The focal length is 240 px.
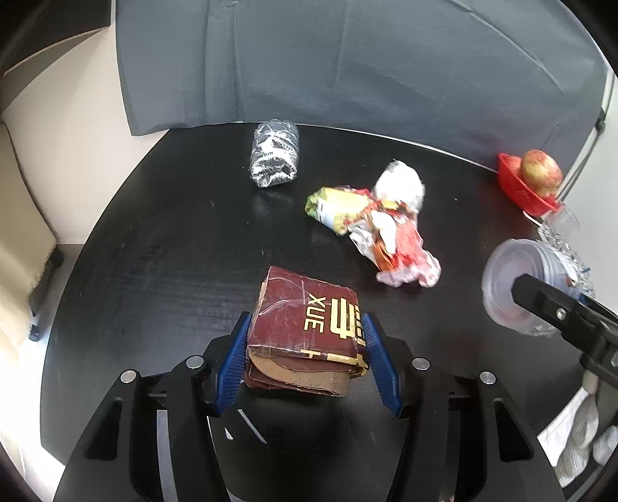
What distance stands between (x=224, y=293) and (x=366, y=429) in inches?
5.38

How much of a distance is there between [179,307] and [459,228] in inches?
12.02

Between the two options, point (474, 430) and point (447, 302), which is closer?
point (474, 430)

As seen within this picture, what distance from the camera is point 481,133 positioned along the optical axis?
344mm

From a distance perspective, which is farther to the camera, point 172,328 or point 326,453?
point 172,328

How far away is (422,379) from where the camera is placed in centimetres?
6.8

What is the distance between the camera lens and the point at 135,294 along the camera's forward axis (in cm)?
15.1

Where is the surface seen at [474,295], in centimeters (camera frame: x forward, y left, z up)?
(19.2, -16.2, -3.7)

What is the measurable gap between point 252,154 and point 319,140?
14.7 centimetres

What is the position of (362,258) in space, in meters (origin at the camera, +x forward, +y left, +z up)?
(0.202, -0.045, -0.001)

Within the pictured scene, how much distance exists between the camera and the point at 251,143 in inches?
12.03

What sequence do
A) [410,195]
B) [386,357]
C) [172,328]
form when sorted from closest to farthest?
[386,357] → [172,328] → [410,195]

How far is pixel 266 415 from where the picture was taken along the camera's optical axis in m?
0.119

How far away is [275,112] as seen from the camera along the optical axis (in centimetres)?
33.9

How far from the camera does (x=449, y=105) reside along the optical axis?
12.16 inches

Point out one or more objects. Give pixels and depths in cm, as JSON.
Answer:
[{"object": "black table", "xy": [155, 251], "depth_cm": 17.9}, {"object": "foil roll", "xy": [275, 154], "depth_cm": 21.8}, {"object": "maroon packet", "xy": [309, 324], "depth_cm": 10.6}]

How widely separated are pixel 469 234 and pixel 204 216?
0.989 ft

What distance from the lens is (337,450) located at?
4.29 inches
